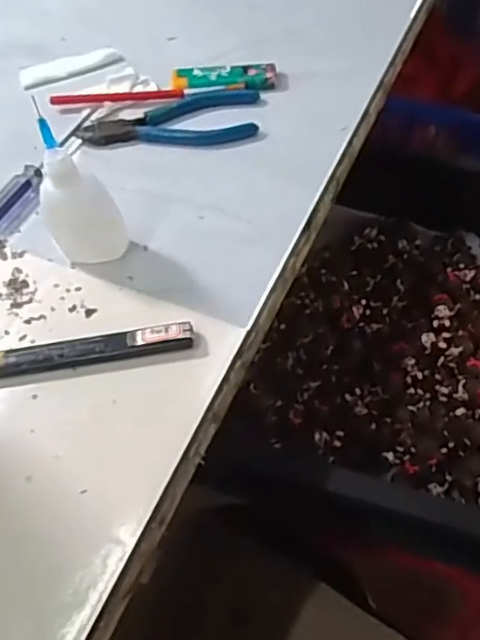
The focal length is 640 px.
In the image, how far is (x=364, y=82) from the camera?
480mm

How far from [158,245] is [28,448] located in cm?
14.7

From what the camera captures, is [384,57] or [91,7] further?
[91,7]

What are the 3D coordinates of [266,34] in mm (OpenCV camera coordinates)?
(22, -228, 511)

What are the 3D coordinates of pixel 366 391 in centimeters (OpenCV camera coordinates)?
(12.7, 7.2, 63.1)

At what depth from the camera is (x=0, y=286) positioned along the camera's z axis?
1.332 feet

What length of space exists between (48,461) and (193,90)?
288 millimetres

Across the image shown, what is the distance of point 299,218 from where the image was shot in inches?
16.32

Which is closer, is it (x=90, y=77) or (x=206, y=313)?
(x=206, y=313)

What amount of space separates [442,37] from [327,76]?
3.204ft

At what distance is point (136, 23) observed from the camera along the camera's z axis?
21.54 inches

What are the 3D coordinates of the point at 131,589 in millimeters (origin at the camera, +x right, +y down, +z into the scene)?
(-53, 134, 318)

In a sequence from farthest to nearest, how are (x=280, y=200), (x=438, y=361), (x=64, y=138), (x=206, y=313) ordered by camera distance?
(x=438, y=361), (x=64, y=138), (x=280, y=200), (x=206, y=313)

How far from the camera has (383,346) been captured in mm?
664

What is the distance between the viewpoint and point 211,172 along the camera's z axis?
0.442 m

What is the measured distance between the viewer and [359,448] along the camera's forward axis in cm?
61.4

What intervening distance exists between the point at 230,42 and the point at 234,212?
0.571 feet

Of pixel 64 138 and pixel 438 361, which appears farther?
pixel 438 361

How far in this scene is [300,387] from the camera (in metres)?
0.663

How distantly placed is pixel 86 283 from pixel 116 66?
0.204 metres

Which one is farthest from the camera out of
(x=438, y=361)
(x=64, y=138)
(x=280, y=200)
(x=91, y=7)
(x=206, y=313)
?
(x=438, y=361)

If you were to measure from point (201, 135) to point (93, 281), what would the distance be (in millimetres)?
138

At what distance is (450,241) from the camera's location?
0.746 metres
